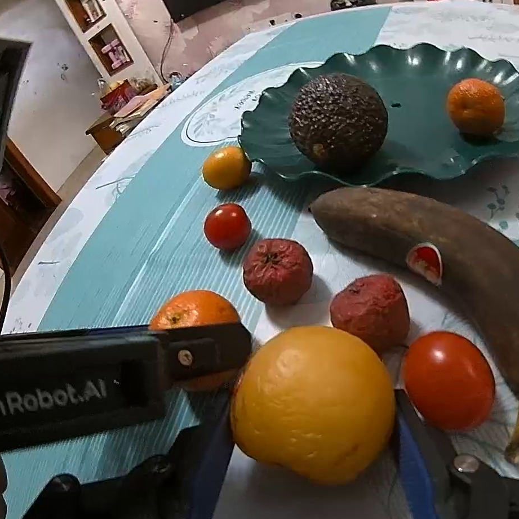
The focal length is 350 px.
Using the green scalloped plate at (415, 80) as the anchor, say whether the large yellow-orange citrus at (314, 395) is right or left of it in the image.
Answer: Left.
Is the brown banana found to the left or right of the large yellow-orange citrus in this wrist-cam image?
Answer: Right.
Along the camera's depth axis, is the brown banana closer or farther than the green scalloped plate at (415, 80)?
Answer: Closer.
